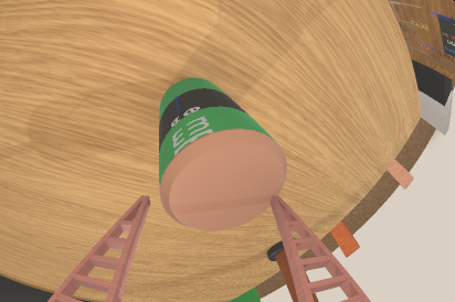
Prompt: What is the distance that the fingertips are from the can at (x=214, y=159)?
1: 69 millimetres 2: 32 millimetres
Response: 2

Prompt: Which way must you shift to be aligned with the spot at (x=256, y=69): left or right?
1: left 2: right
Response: 2

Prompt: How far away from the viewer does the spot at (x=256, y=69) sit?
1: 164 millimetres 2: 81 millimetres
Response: 1

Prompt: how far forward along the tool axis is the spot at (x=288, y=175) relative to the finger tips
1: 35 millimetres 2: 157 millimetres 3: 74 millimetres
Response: 2

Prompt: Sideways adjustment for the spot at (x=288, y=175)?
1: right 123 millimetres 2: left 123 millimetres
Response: 1

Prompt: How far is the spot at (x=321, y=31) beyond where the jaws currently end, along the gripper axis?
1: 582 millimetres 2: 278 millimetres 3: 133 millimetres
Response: 3

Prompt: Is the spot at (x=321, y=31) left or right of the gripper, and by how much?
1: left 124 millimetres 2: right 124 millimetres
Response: 2

